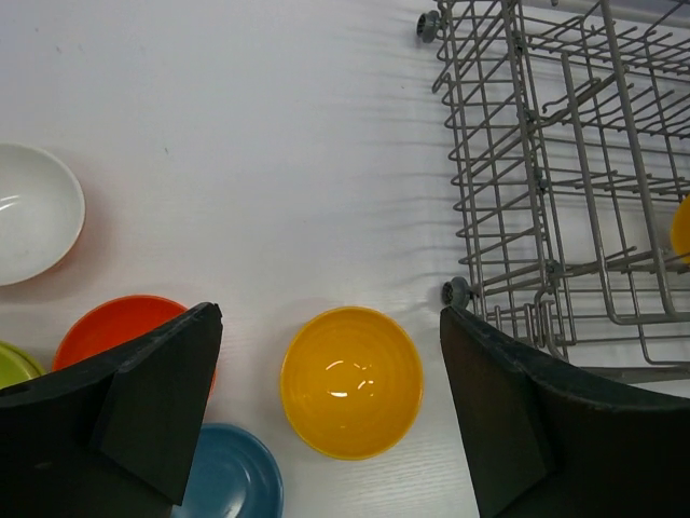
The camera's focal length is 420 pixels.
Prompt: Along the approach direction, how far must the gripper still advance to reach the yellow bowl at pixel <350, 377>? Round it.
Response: 0.08 metres

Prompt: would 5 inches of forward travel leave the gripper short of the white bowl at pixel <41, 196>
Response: yep

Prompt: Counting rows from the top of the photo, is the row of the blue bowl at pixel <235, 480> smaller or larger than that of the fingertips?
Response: larger

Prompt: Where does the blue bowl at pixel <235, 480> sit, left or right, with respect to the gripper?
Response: left

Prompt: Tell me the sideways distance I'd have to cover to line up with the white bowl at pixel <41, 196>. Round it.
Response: left by 0.26 metres

